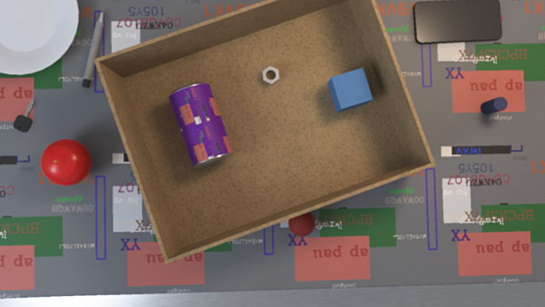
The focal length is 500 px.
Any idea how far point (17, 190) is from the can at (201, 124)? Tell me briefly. Estimated: 12.8in.
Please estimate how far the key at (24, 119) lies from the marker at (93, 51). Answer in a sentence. It comes to 6.1in.
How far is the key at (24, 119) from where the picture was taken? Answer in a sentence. The key at (24, 119) sits about 32.1in away.
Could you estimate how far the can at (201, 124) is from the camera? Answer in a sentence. The camera is 29.6in from the can at (201, 124).
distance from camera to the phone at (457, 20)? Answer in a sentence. The depth is 32.3in.
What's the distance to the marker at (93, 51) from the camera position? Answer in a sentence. I'd estimate 32.0in.
